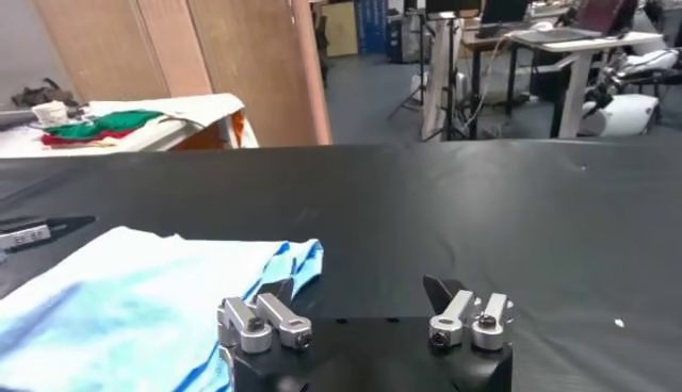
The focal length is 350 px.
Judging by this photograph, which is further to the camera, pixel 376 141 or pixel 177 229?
pixel 376 141

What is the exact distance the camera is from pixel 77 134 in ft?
2.931

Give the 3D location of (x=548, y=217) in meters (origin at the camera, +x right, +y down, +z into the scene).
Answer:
(0.232, 0.018, 0.395)

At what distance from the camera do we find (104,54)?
2031 mm

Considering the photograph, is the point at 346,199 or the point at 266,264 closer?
the point at 266,264

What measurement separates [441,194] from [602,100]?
5.362 ft

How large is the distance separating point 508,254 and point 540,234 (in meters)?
0.051

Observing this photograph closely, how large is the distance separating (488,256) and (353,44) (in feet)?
22.067

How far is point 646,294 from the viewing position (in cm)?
28.8

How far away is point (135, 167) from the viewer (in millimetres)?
709

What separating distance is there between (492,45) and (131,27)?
2068 mm

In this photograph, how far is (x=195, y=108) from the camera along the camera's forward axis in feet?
3.741

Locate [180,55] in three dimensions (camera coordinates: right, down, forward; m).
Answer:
(-0.897, -0.804, 1.919)

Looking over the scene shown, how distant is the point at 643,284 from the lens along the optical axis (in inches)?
11.69

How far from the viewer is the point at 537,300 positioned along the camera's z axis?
0.296 metres

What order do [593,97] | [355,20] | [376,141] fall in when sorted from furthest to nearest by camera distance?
[355,20] > [376,141] > [593,97]

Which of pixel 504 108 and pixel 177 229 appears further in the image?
pixel 504 108

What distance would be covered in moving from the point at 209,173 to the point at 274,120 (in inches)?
58.30

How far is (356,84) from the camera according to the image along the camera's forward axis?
4954mm

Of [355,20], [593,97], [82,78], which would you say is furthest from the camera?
[355,20]

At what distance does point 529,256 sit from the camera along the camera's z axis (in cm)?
34.6

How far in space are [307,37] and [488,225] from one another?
144.3 cm

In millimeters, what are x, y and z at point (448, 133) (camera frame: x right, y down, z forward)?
(713, -465, 2389)
